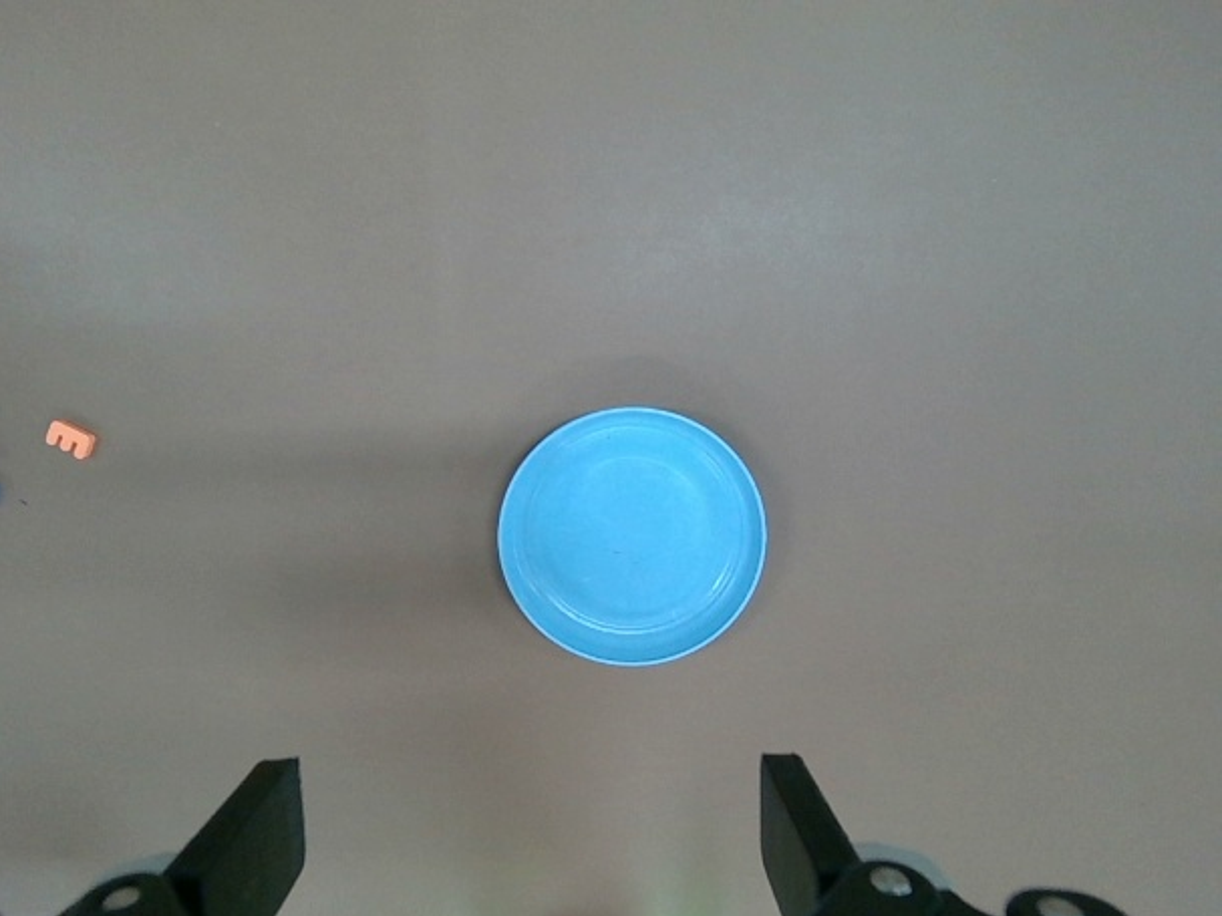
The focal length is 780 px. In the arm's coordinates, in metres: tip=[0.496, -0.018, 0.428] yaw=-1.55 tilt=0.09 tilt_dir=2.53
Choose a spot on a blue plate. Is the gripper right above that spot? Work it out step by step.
Blue plate: at (633, 536)
Where the gripper would land: (594, 457)
Offset right in the image ≈ 0.030 m
Offset up in the image ≈ -0.061 m
Image right, in the arm's axes = (cos(yaw), sin(yaw)) = (cos(-1.55), sin(-1.55)) = (0.021, -1.000)
Image up, in the arm's axes = (-sin(yaw), cos(yaw)) = (1.000, 0.021)
Move = offset right · image right + offset up · image up = 0.030 · (0.021, -1.000) + (-0.061) · (1.000, 0.021) = (-0.060, -0.031) m
Target = tip + move = (0.496, -0.018) + (-0.060, -0.031) = (0.436, -0.049) m
Distance to move = √((-0.060)² + (-0.031)²) = 0.068 m
Lined up (within 0.02 m)? 0.068 ≥ 0.02, so no
